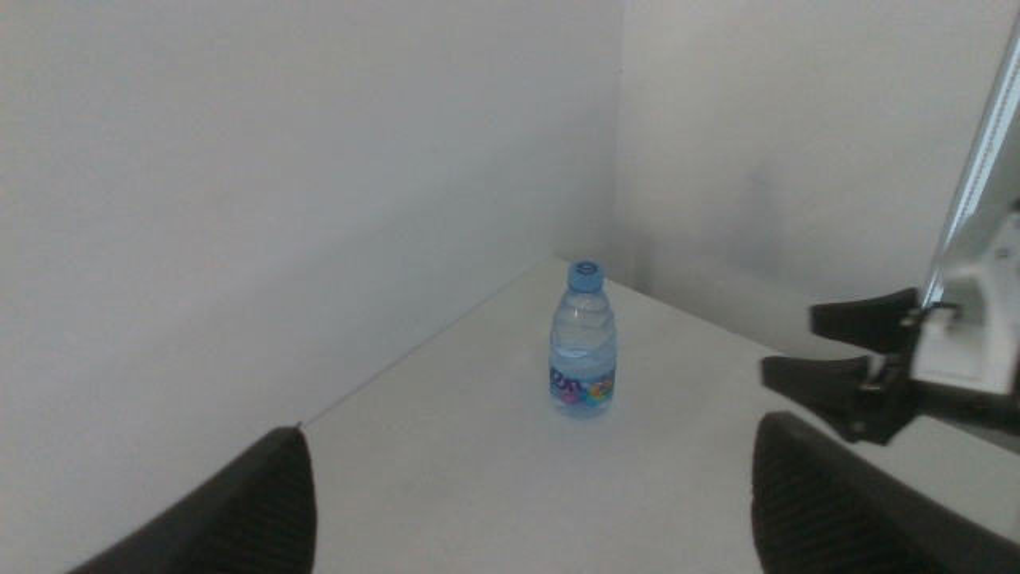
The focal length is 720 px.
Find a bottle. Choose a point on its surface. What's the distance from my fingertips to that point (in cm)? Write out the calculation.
Where the fingertips would meet: at (533, 475), depth: about 11.9 cm
Bottle: at (582, 335), depth: about 65.3 cm
Ahead = object depth - fingertip depth = 65.3 - 11.9 = 53.4 cm
Right of the fingertips: about 6.2 cm
Down from the fingertips: about 1.3 cm
Total distance = sqrt(ahead^2 + right^2 + down^2) = sqrt(53.4^2 + 6.2^2 + 1.3^2) = 53.8 cm
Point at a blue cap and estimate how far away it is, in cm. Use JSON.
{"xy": [585, 276], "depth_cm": 65.0}
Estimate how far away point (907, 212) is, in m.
0.750
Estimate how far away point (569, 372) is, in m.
0.670
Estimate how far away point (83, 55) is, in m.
0.464
